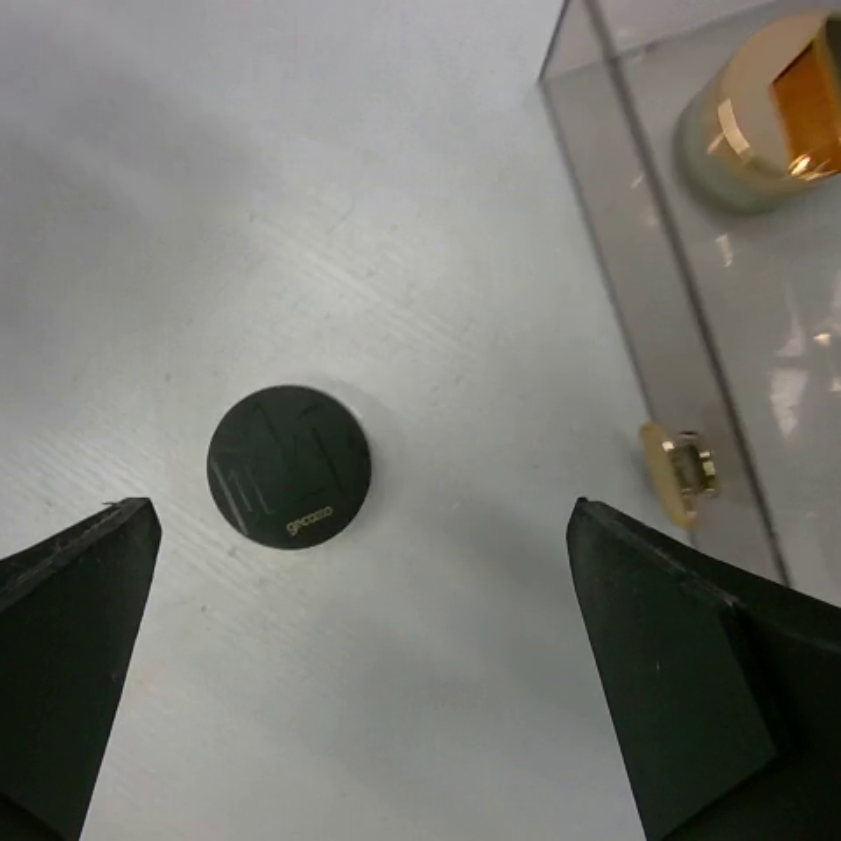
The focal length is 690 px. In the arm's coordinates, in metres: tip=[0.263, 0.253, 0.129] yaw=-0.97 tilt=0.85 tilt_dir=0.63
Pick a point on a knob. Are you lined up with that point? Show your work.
Knob: pixel (677, 470)
Where the gripper would land if lowered vertically: (376, 465)
Offset right in the picture ≈ 0.105 m
Offset up in the picture ≈ 0.001 m
Picture right, in the arm's axes = (cos(yaw), sin(yaw)) = (cos(-0.97), sin(-0.97)) = (0.565, -0.825)
Picture up, in the arm's axes = (-sin(yaw), cos(yaw)) = (0.825, 0.565)
Move = offset right × picture right + offset up × picture up = 0.105 × (0.565, -0.825) + 0.001 × (0.825, 0.565) = (0.060, -0.086) m
Target = tip + move = (0.263, 0.253) + (0.060, -0.086) = (0.323, 0.167) m
Length of the move = √(0.060² + (-0.086)²) = 0.105 m
Lined up (within 0.02 m)? 0.105 ≥ 0.02, so no
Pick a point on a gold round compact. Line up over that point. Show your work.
Gold round compact: pixel (785, 88)
Where the gripper would land if lowered vertically: (376, 465)
Offset right in the picture ≈ 0.136 m
Offset up in the picture ≈ 0.126 m
Picture right, in the arm's axes = (cos(yaw), sin(yaw)) = (cos(-0.97), sin(-0.97)) = (0.565, -0.825)
Picture up, in the arm's axes = (-sin(yaw), cos(yaw)) = (0.825, 0.565)
Move = offset right × picture right + offset up × picture up = 0.136 × (0.565, -0.825) + 0.126 × (0.825, 0.565) = (0.181, -0.041) m
Target = tip + move = (0.263, 0.253) + (0.181, -0.041) = (0.444, 0.212) m
Length of the move = √(0.181² + (-0.041)²) = 0.186 m
Lined up before the move (within 0.02 m)? 0.186 ≥ 0.02, so no
